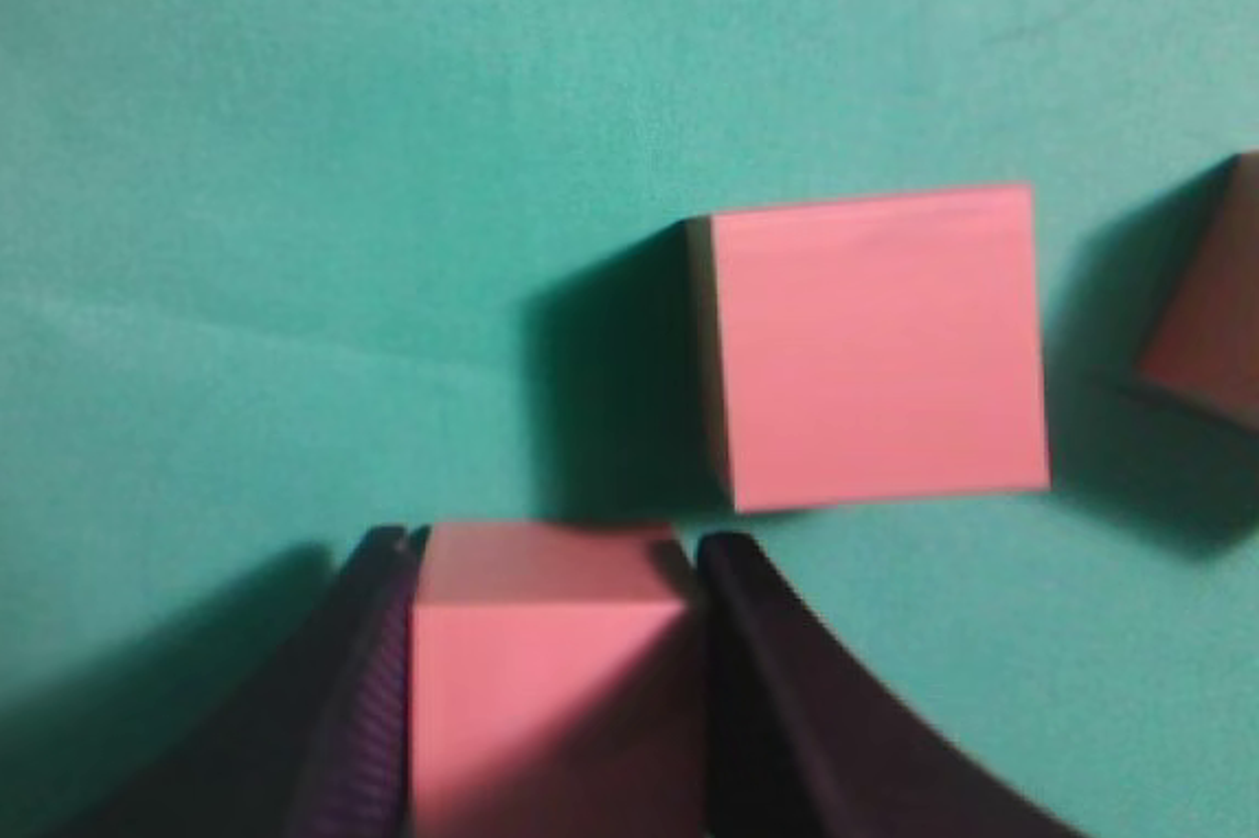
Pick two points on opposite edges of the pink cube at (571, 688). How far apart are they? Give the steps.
Real span ≈ 2.8 cm
Edge pixels: (413, 688), (700, 688)
Span in pixels = 700 − 413 = 287 px
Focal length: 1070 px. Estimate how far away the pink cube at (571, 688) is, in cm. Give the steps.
Depth = focal length × real span ÷ span in pixels = 1070 × 2.8 ÷ 287 = 10.4 cm
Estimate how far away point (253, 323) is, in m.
0.139
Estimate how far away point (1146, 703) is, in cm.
13.7
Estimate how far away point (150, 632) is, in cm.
14.2
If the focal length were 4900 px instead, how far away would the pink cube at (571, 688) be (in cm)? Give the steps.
Depth = focal length × real span ÷ span in pixels = 4900 × 2.8 ÷ 287 = 47.8 cm
